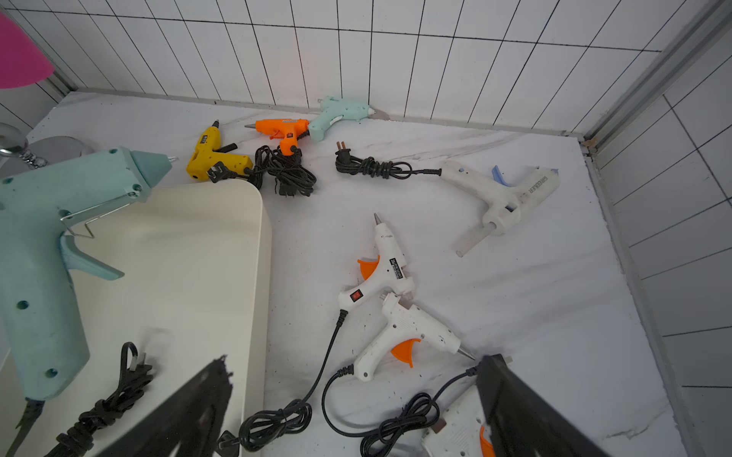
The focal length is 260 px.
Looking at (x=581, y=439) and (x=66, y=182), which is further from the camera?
(x=66, y=182)

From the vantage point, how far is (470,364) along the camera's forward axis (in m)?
0.326

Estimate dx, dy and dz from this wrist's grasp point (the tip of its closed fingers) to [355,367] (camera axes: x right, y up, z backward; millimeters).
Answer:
(-2, -104, -209)

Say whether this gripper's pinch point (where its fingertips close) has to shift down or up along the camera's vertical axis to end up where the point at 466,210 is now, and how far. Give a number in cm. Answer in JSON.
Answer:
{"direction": "up", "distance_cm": 7.9}

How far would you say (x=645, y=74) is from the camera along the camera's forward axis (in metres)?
0.405

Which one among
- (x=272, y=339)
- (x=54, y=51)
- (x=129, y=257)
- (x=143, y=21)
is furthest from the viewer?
(x=54, y=51)

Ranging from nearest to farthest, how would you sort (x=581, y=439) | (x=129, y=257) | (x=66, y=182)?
1. (x=581, y=439)
2. (x=66, y=182)
3. (x=129, y=257)

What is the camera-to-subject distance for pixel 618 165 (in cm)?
46.9

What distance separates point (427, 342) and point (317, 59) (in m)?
0.496

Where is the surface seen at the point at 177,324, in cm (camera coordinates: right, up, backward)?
(-24.2, -12.1, -34.6)

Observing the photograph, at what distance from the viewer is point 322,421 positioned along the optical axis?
0.980 ft

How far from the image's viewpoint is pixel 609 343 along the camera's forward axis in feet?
1.100

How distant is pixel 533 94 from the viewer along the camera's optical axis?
0.471 m

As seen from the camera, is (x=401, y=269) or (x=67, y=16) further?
(x=67, y=16)

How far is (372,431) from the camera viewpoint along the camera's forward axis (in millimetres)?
285

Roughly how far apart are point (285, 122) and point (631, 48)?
567mm

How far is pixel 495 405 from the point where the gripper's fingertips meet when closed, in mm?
49

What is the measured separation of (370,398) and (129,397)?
0.924ft

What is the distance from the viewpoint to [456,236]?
1.346 feet

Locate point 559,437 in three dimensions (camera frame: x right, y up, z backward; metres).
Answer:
(0.049, -0.047, -0.062)

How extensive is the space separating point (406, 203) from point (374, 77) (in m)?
0.246

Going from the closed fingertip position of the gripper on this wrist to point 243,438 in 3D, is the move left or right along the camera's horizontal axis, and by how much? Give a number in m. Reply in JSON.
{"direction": "left", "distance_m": 0.095}

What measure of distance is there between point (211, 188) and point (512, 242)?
45.4 centimetres

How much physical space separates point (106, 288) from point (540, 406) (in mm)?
513

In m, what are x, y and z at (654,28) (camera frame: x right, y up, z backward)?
(0.419, 0.262, -0.360)

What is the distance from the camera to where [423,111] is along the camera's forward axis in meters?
0.536

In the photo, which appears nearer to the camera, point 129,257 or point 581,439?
point 581,439
